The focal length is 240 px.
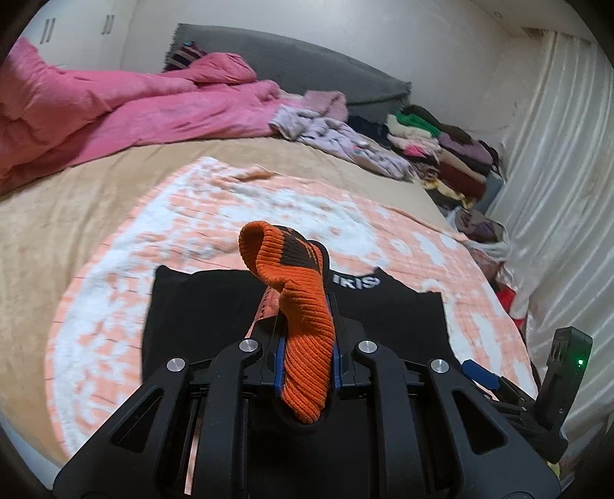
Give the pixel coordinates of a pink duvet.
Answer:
[114, 106]

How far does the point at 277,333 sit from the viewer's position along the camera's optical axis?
0.085 metres

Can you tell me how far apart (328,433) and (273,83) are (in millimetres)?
1749

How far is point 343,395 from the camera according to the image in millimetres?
63

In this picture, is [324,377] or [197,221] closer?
[324,377]

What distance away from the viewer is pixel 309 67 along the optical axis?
1536 mm

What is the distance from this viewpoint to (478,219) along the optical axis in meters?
1.396

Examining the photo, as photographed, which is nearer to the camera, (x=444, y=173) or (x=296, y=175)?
(x=296, y=175)

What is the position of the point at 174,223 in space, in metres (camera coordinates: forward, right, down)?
(0.363, -0.229, -0.037)

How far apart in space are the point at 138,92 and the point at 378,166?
3.350 ft

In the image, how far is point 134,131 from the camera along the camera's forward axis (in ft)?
1.730

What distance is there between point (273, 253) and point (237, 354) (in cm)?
4.0

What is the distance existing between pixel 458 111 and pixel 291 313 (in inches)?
108.23

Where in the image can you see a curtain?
(557, 173)

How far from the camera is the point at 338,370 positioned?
0.069 m

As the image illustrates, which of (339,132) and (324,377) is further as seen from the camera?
(339,132)

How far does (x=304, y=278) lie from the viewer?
9.1 centimetres

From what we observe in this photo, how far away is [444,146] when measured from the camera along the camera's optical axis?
1501 millimetres

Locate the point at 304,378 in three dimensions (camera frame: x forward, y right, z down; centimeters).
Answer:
(7.2, -0.1, 4.6)
